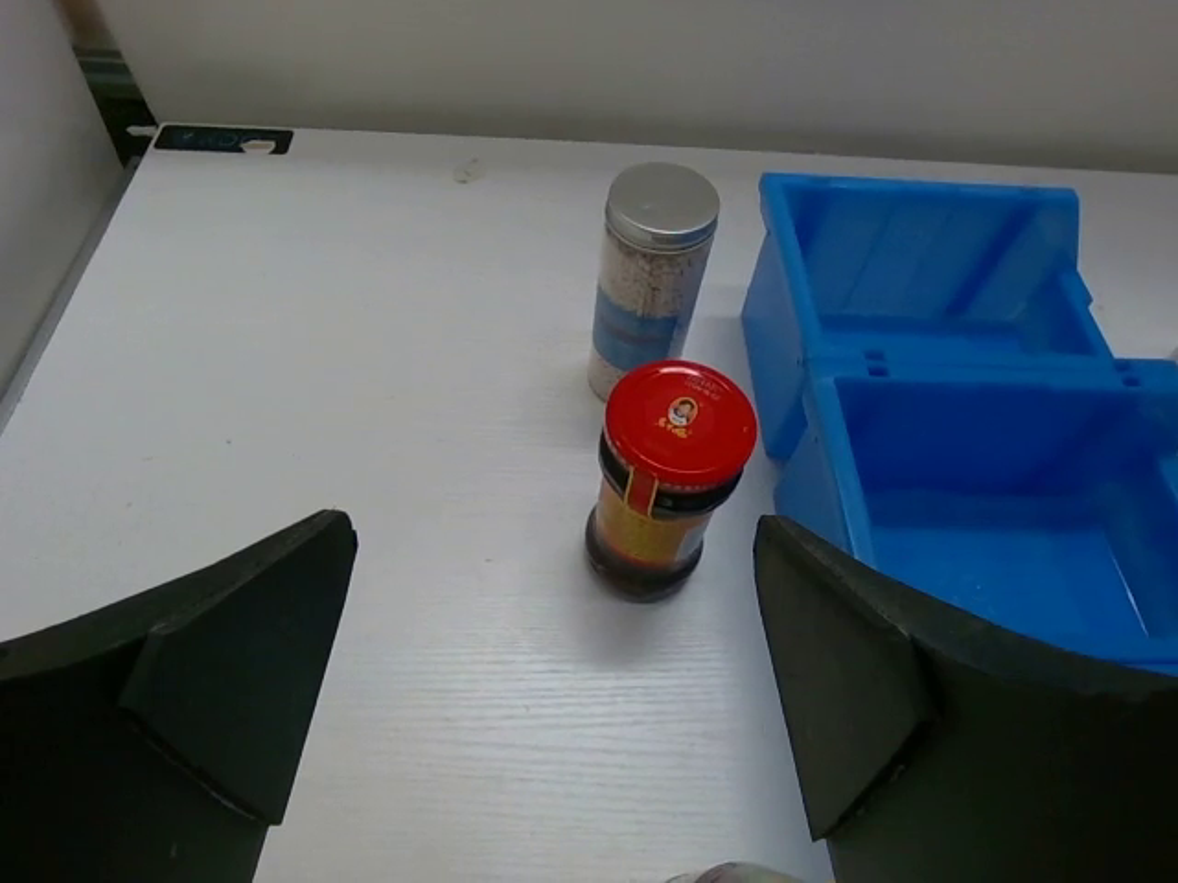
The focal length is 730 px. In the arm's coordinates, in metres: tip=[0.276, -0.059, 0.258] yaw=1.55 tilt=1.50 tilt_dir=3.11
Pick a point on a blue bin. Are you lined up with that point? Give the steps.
Blue bin: at (1013, 495)
Going straight down, the gripper lands at: (518, 776)
Offset right in the picture: about 0.305 m
Offset up in the picture: about 0.168 m
Picture right, in the arm's axes = (cos(yaw), sin(yaw)) = (cos(1.55), sin(1.55)) = (0.021, 1.000)
Picture up, in the arm's axes = (-sin(yaw), cos(yaw)) = (-1.000, 0.021)
Move = offset right * picture right + offset up * picture up = 0.305 * (0.021, 1.000) + 0.168 * (-1.000, 0.021) = (-0.162, 0.309) m
Target = tip + move = (0.276, -0.059) + (-0.162, 0.309) = (0.114, 0.250) m
Length of the move = sqrt((-0.162)^2 + 0.309^2) = 0.349 m
Lined up (within 0.02 m)? 0.349 >= 0.02, so no
